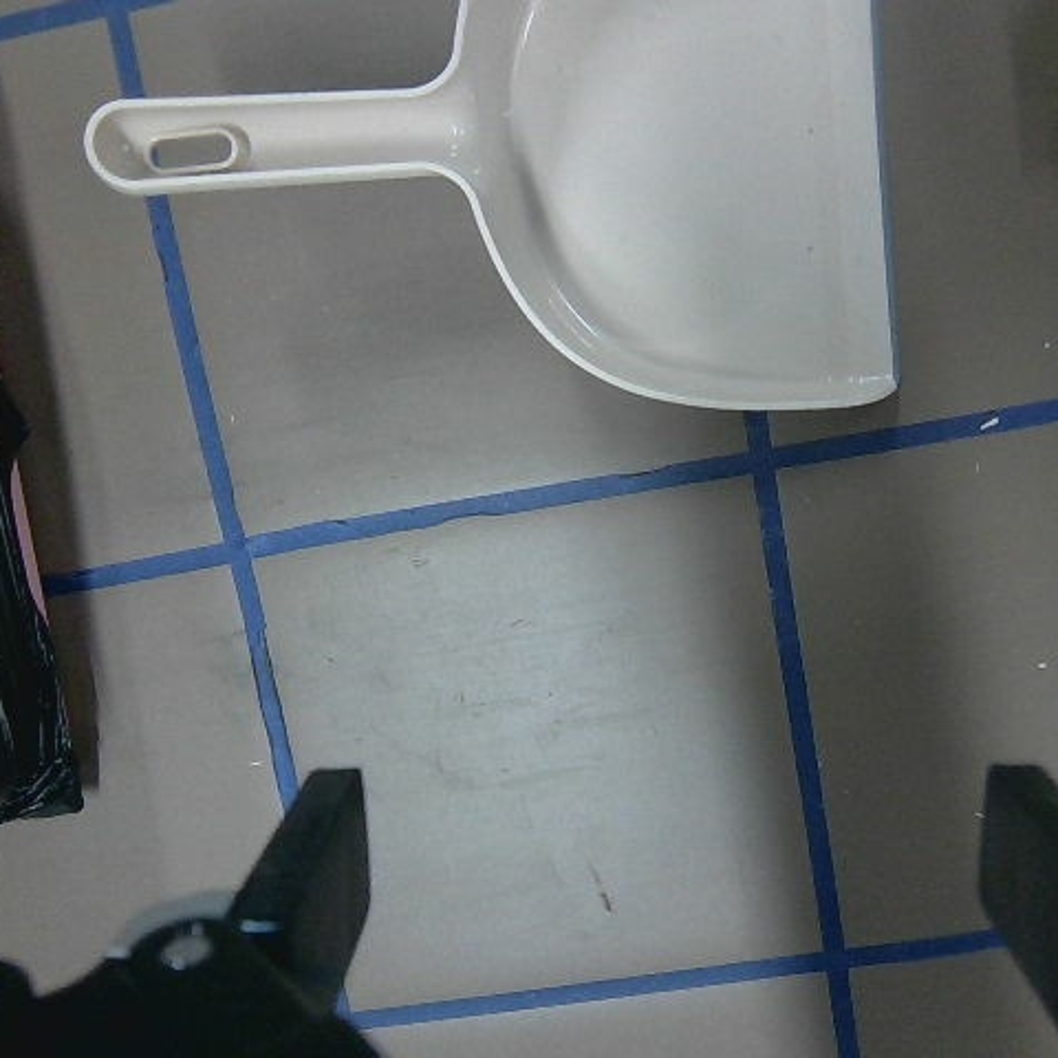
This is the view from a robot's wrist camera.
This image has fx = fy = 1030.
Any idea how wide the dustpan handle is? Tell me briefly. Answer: The breadth of the dustpan handle is about 3.0 cm.
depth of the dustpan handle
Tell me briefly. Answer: In camera coordinates, the dustpan handle has a depth of 36.0 cm.
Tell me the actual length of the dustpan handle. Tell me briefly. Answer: Tip to tip, the dustpan handle measures about 12.8 cm.
